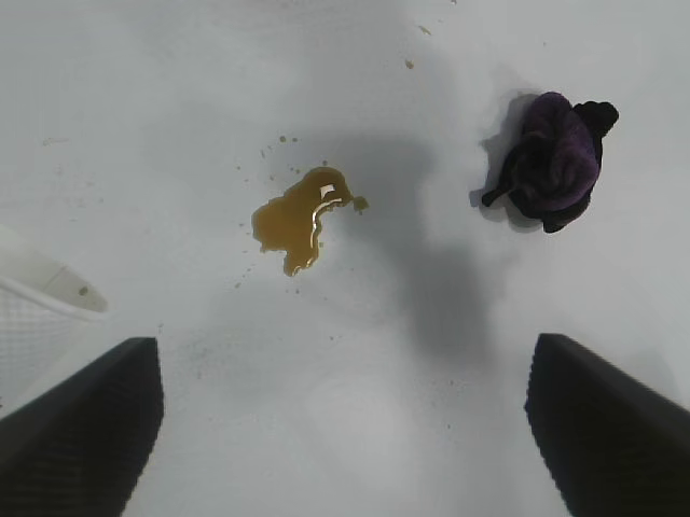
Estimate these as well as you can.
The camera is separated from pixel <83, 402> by 90 mm.
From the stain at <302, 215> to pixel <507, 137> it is 184 mm.
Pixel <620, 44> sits 493 mm from the camera.
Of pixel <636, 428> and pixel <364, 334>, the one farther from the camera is pixel <364, 334>.
